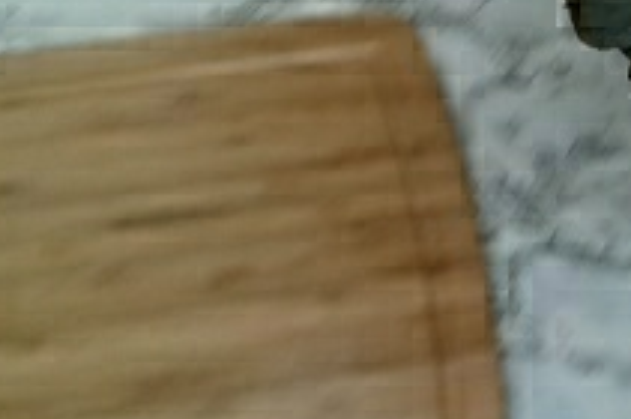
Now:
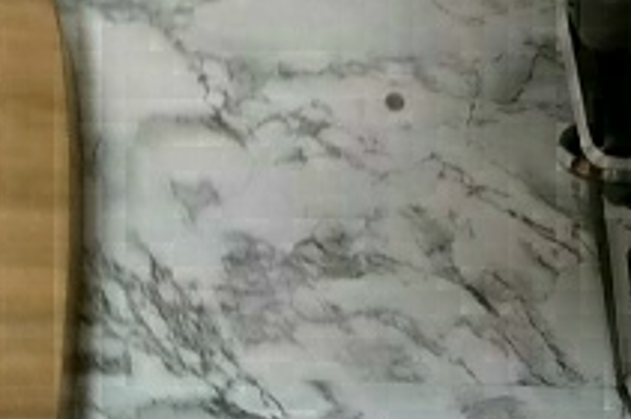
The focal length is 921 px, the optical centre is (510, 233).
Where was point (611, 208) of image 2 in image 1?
out of view
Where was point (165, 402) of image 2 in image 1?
[523, 244]
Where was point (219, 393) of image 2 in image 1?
[552, 236]
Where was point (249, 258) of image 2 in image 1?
[547, 159]
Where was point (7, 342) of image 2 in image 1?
[446, 222]
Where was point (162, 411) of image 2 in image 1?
[523, 249]
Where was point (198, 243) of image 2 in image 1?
[517, 154]
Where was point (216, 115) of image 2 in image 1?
[507, 76]
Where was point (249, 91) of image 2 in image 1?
[522, 57]
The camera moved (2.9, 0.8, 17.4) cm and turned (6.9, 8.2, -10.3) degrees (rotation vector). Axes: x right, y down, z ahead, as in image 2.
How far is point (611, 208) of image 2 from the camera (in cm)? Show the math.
Same point in image 1: out of view, so can't triangulate
Depth by eye ≈ 24.6 cm
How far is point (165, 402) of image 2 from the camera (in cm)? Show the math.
Same point in image 1: (523, 244)
Lens distortion: small
Corrected for the turn = (523, 244) rotated by (-6.9, -8.2, 10.3) degrees = (378, 346)
Shift in x = 378 - 165 = 213 px
Pixels from centre = 378 - 510 = -132 px
Depth = (focal length * move right - pixels from centre * move ahead) / shift = (921 * 2.9 - (-132) * 17.4) / 213 = (2670.9 - (-2296.8)) / 213 = 4967.7 / 213 = 23.3 cm
